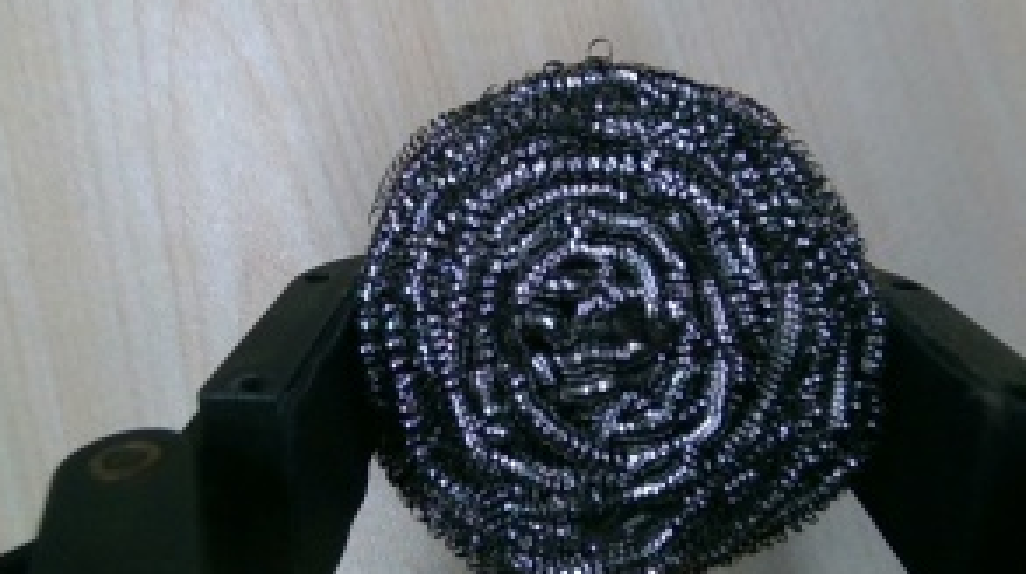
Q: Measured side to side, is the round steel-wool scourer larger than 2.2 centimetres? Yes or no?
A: Yes.
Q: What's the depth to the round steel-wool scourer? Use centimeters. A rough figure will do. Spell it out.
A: Six centimetres.
